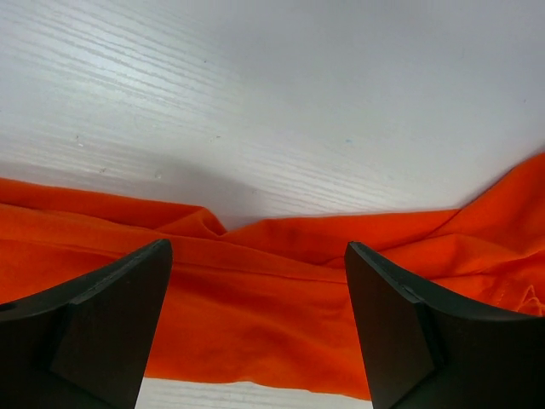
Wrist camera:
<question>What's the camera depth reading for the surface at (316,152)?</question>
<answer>About 21.7 cm</answer>
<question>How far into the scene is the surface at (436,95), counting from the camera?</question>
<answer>About 23.3 cm</answer>
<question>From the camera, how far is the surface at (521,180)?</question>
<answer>About 26.7 cm</answer>
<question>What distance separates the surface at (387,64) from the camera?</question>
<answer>About 21.8 cm</answer>
